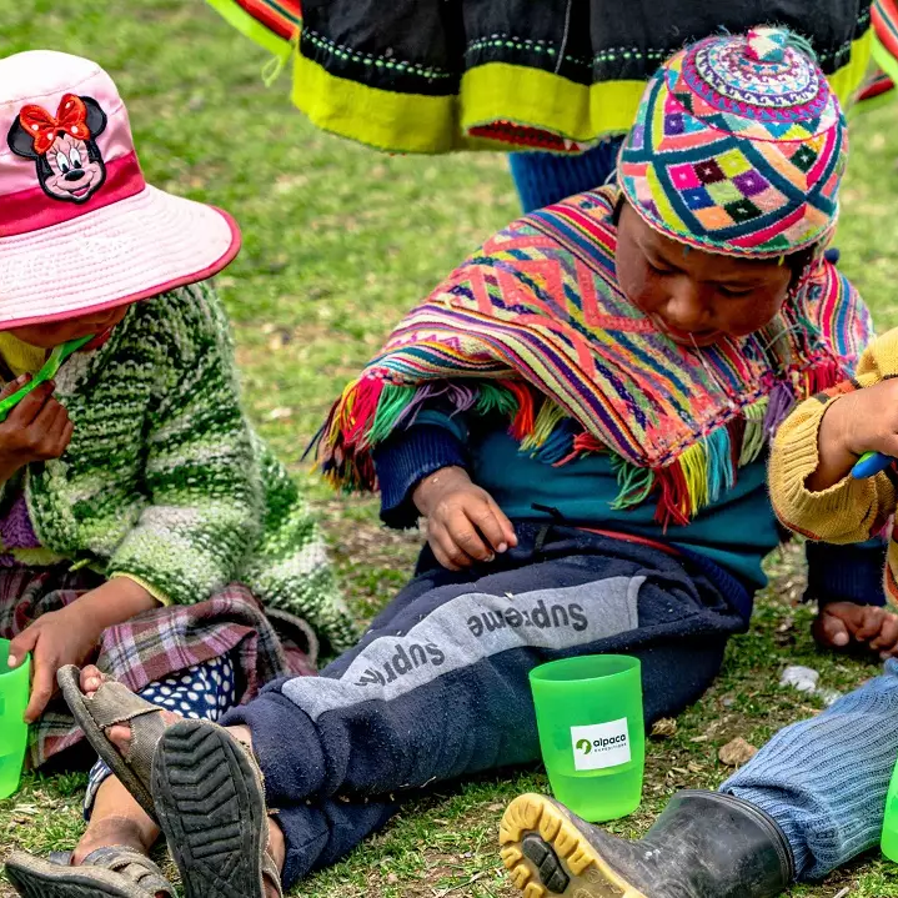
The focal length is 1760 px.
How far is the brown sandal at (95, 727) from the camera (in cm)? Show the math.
Endpoints: (61, 667), (157, 821)
True span: about 24.4 cm
Span in pixels = sqrt((157 - 61)^2 + (821 - 667)^2) = 181 px
Distance from the camera = focal length * true span / span in pixels = 1760 * 24.4 / 181 = 237.3 cm
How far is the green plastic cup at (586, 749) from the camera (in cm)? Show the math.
Endpoints: (586, 655), (587, 821)
True span: about 25.0 cm
Span in pixels = sqrt((587 - 586)^2 + (821 - 655)^2) = 166 px
Distance from the camera = focal length * true span / span in pixels = 1760 * 25.0 / 166 = 265.1 cm
